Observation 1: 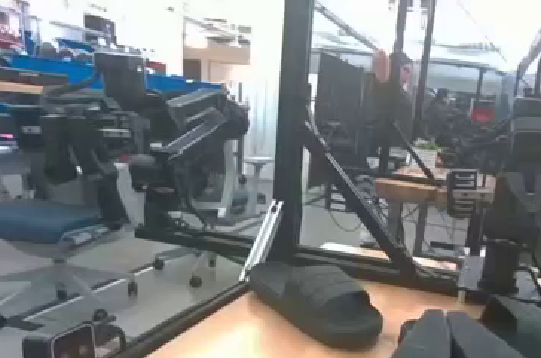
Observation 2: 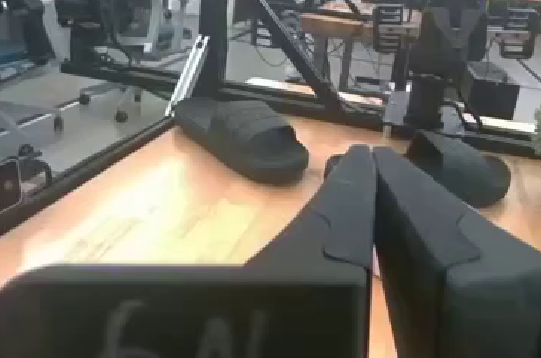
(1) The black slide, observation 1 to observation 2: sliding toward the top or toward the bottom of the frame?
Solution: Toward the top
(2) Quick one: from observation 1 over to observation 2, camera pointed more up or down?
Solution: Down
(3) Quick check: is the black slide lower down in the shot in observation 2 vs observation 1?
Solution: No
